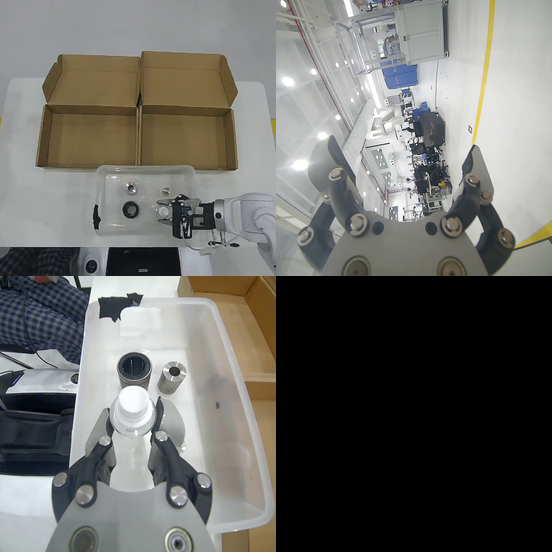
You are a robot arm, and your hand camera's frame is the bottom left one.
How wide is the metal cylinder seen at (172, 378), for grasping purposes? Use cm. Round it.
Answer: About 4 cm
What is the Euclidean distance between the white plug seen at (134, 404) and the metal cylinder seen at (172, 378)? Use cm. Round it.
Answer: About 13 cm
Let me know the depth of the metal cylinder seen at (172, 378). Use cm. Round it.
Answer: About 20 cm
